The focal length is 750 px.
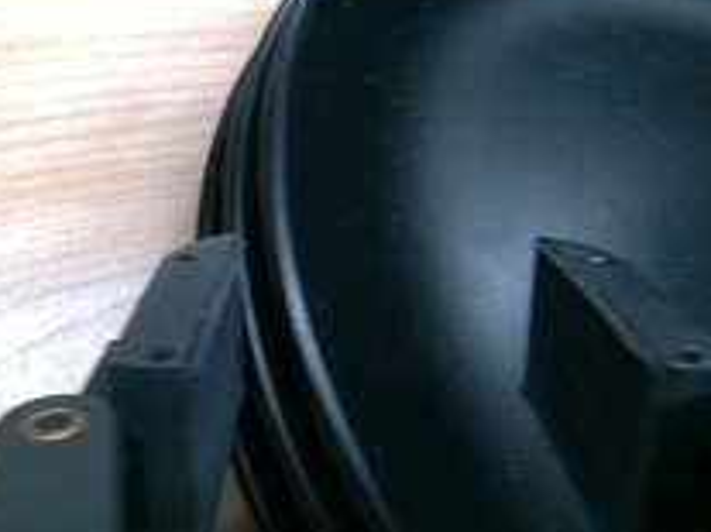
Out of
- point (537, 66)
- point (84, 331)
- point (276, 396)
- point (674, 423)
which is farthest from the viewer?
point (537, 66)

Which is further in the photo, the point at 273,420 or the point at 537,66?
the point at 537,66

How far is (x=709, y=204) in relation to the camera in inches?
7.47

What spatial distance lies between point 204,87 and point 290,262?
0.298ft

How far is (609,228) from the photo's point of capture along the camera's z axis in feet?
0.57

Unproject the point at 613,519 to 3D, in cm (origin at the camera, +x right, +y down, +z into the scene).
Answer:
(2.6, 2.6, 7.7)

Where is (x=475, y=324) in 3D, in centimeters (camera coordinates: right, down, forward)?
(2.2, 1.1, 14.0)

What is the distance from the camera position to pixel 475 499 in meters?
0.11

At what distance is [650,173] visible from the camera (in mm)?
186

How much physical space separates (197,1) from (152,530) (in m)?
0.14

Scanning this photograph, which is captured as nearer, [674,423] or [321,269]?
[674,423]

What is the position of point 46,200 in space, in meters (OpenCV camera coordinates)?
(-0.062, -0.013, 0.147)

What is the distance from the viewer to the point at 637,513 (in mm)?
73

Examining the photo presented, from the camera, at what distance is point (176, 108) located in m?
0.17

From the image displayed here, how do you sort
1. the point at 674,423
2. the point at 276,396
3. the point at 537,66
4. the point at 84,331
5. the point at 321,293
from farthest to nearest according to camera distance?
the point at 537,66 > the point at 84,331 > the point at 321,293 > the point at 276,396 > the point at 674,423

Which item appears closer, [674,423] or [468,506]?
[674,423]

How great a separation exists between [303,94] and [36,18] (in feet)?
0.27

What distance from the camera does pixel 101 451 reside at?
6.1 centimetres

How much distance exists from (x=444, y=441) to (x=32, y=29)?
5.02 inches

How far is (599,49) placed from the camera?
0.19m

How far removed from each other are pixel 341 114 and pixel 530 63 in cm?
6.7

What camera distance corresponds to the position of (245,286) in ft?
0.32

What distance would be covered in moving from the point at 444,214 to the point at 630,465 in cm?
8.3
